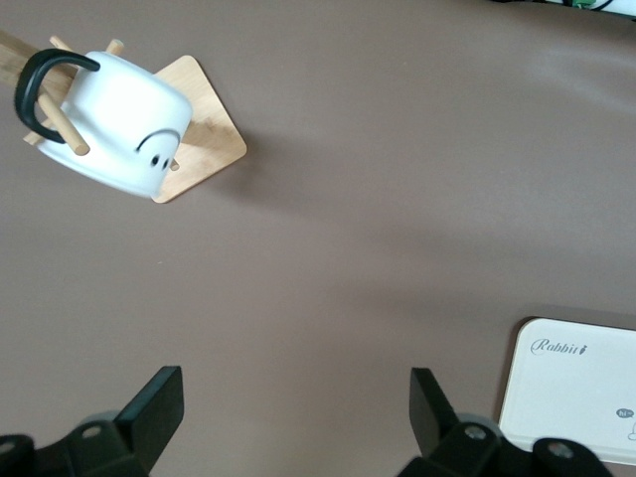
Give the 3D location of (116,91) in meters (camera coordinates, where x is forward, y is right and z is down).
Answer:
(0.281, -0.151, -0.111)

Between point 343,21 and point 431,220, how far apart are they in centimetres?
31.4

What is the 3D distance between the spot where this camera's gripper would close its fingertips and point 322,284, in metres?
0.429

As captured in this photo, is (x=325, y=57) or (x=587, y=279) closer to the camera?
(x=325, y=57)

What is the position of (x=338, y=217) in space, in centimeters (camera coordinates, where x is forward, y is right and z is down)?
(58.0, 2.6, -3.8)

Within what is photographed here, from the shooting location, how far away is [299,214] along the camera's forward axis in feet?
1.901

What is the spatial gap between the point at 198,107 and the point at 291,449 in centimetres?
55.3

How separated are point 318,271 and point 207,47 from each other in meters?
0.365

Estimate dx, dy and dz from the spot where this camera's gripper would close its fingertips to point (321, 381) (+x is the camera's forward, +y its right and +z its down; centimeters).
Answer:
(44.8, 1.1, 15.8)

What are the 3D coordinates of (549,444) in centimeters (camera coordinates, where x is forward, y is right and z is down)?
(9.9, 5.9, 5.2)

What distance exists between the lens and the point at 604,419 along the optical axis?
2.030 feet

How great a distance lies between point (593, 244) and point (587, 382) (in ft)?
0.725

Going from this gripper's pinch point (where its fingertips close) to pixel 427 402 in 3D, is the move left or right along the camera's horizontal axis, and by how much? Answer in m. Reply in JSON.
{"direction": "right", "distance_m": 0.045}

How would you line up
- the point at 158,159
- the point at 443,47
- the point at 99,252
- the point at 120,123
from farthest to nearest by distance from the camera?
the point at 99,252 > the point at 443,47 > the point at 158,159 > the point at 120,123

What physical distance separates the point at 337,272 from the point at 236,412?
28.2 centimetres

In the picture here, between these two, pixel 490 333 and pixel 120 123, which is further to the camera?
pixel 490 333

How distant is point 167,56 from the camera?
21.67 inches

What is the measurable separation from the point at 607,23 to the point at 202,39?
57.8cm

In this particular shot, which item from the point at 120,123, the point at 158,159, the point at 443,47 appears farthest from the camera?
the point at 443,47

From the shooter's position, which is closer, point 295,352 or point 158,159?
point 158,159

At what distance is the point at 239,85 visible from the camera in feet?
1.824

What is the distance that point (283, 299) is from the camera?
1.954 ft

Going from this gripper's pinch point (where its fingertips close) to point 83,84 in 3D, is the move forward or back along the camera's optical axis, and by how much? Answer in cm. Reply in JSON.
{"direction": "forward", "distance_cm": 11.5}

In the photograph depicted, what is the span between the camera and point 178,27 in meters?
0.546

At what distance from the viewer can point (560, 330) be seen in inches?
23.57

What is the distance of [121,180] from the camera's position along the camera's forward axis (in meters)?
0.298

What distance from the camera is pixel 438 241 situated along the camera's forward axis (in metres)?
0.585
